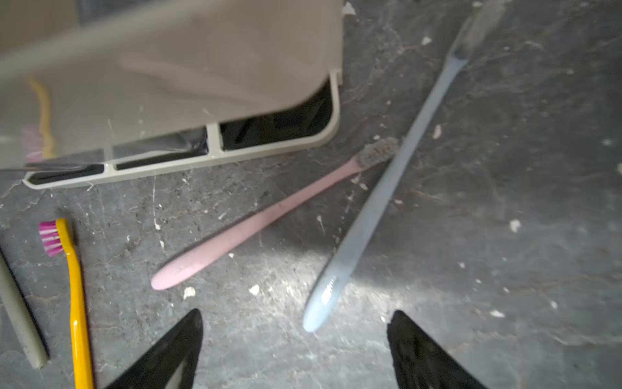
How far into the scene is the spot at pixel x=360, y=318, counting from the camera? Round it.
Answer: Approx. 14 centimetres.
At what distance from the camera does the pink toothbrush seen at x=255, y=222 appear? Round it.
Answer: Approx. 14 centimetres.
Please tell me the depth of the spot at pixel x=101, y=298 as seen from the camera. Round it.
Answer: Approx. 18 centimetres.
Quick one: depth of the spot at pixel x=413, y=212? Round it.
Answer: Approx. 13 centimetres.
